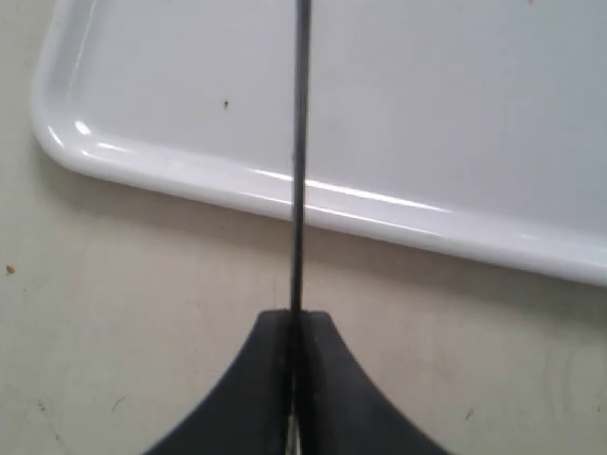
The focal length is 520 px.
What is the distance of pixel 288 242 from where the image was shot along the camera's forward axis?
0.20 meters

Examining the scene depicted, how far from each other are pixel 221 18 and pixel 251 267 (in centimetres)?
10.2

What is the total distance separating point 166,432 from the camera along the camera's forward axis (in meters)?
0.20

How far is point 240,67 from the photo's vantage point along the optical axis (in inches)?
8.18

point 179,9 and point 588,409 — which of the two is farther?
point 179,9

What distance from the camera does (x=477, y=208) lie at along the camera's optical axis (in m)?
0.20

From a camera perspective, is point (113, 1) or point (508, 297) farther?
point (113, 1)

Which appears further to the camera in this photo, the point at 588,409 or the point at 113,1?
the point at 113,1

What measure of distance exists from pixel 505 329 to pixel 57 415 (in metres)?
0.17

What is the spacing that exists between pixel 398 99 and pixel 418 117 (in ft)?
0.04

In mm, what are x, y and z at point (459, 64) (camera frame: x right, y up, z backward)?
(61, 63, -204)

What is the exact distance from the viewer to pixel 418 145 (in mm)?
201

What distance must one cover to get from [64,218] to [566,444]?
0.20 metres

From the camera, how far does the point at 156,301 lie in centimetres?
20.1

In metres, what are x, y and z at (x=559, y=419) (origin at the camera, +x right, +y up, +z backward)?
(0.089, -0.067, -0.188)

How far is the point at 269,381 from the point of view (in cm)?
8.6

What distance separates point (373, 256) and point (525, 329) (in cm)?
5.9

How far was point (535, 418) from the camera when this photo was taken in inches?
7.43

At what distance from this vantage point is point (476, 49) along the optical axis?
0.669ft

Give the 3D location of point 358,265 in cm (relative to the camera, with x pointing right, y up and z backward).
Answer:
(2.1, -1.4, -19.8)
